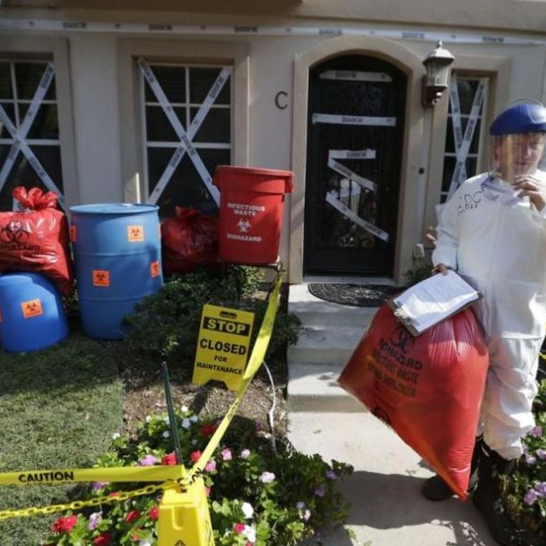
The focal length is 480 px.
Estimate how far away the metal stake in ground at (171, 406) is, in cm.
145.5
